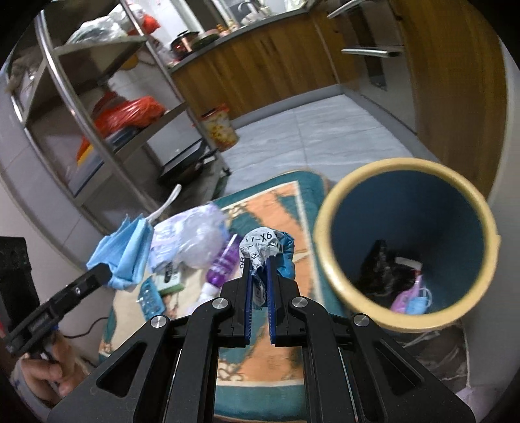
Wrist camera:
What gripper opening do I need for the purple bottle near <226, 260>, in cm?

3.2 cm

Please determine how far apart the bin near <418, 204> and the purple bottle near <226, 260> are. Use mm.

339 mm

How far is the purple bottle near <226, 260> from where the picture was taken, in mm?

289 mm

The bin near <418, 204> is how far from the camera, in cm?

27.2 cm

